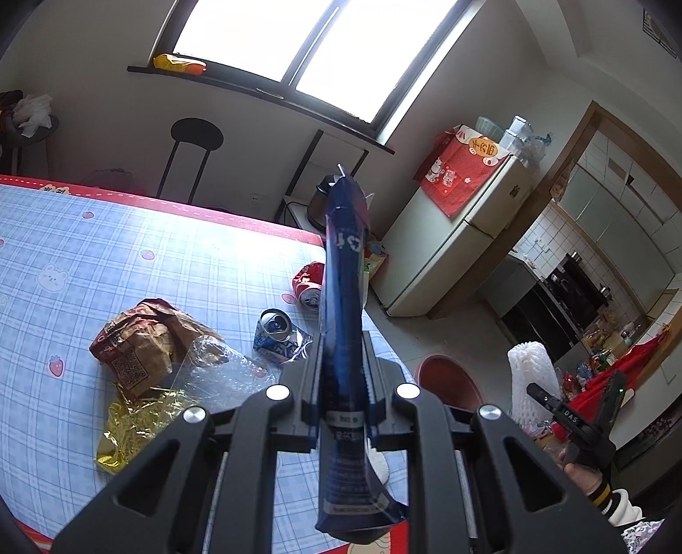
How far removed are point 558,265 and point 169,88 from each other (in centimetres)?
413.1

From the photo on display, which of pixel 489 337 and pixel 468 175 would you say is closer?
pixel 468 175

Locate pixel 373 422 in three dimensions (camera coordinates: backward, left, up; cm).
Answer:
(-7.0, -1.0, -4.2)

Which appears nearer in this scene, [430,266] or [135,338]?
[135,338]

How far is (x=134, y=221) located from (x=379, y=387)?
1.784 feet

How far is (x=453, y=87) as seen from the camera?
133.2 cm

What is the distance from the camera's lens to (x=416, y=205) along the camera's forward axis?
67.95 inches

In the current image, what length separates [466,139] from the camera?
141.1 cm

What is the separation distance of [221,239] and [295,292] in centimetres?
19.2

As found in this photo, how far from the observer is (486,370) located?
6.763 feet

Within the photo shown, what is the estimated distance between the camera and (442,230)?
156.3cm

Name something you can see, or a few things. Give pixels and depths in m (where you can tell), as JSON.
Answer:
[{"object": "blue carton", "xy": [342, 327], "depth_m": 0.094}, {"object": "table", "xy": [78, 265]}]

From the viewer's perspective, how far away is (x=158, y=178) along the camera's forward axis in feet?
3.485

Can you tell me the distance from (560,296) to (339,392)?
11.820 ft

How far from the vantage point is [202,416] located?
62 mm

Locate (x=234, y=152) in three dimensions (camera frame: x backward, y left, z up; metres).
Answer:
(-1.183, 0.536, 0.630)

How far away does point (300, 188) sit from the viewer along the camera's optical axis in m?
1.530

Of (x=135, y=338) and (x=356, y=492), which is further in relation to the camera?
(x=135, y=338)
